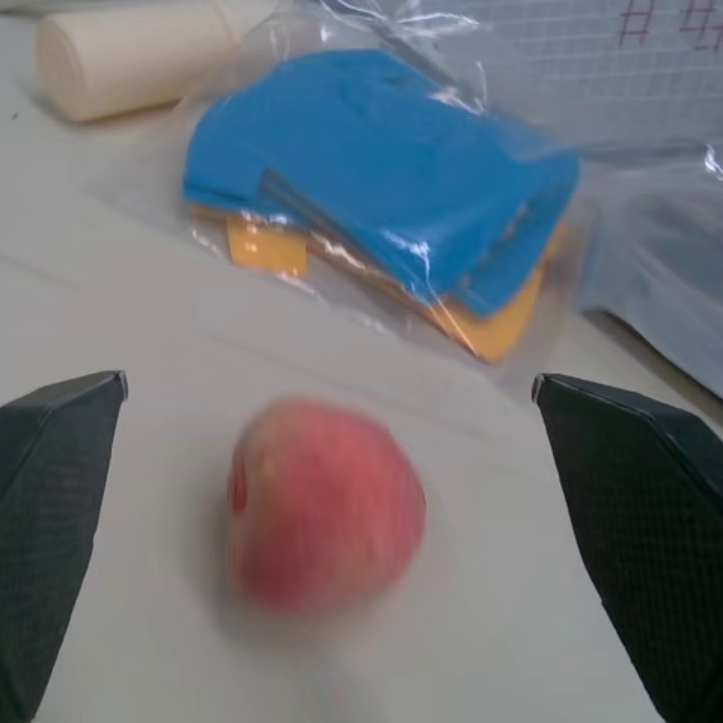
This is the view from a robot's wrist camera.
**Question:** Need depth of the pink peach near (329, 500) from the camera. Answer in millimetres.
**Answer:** 138

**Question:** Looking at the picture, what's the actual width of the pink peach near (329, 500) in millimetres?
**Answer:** 52

